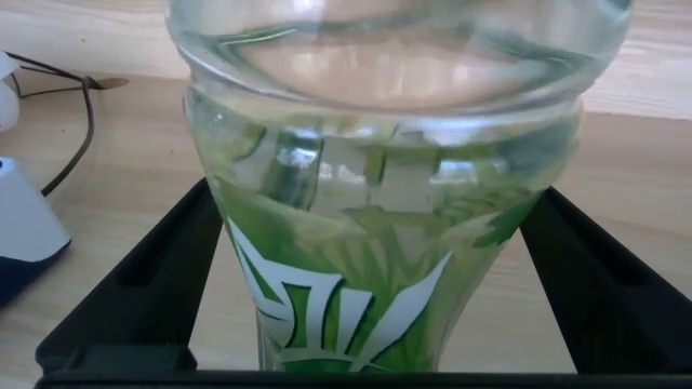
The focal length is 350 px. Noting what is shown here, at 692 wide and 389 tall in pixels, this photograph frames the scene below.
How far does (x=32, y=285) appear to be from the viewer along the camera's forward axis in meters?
0.21

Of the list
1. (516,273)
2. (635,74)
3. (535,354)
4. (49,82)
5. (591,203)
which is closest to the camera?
(535,354)

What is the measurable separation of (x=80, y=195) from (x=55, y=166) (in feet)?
0.18

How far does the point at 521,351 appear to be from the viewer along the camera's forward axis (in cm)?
17.5

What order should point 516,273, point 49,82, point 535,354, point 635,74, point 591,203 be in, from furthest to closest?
point 49,82, point 635,74, point 591,203, point 516,273, point 535,354

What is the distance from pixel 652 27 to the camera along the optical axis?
0.35m

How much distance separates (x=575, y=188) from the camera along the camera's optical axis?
282 mm

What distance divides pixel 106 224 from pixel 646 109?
1.777 ft

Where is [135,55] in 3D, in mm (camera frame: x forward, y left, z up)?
(471, 279, 189)

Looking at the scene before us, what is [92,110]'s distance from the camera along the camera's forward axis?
0.38m

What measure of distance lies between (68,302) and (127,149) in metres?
0.17

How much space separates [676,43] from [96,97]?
63.2 centimetres

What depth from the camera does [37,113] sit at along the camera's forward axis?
0.38 metres

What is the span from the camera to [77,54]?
485mm

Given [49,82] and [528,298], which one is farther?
[49,82]

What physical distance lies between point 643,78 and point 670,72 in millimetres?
24

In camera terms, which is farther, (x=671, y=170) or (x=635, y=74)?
(x=635, y=74)

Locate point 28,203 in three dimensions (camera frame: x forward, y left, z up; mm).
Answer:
(199, 178, -4)

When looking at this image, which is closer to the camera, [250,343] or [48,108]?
[250,343]

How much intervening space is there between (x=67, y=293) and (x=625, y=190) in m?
0.40

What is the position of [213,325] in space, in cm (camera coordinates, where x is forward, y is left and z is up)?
(18.2, 6.7, -6.7)

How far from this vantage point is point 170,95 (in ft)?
1.37

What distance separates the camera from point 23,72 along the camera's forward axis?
19.03 inches
